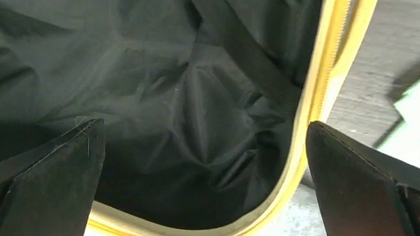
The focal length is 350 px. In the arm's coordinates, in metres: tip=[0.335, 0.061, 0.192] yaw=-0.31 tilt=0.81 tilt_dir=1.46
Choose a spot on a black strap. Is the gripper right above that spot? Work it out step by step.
Black strap: at (241, 40)
Going straight down, the gripper lands at: (242, 94)
Error right in the image ~ 0.001 m
Error up in the image ~ 0.045 m
Image right, in the arm's axes = (cos(yaw), sin(yaw)) = (cos(-0.31), sin(-0.31)) = (0.952, -0.305)
Image up, in the arm's axes = (-sin(yaw), cos(yaw)) = (0.305, 0.952)
Move = error right * image right + error up * image up = 0.001 * (0.952, -0.305) + 0.045 * (0.305, 0.952) = (0.015, 0.043) m
Target = tip + move = (0.335, 0.061) + (0.015, 0.043) = (0.350, 0.104) m
Length of the move = sqrt(0.015**2 + 0.043**2) = 0.046 m
Lined up (within 0.02 m)? 0.046 >= 0.02, so no
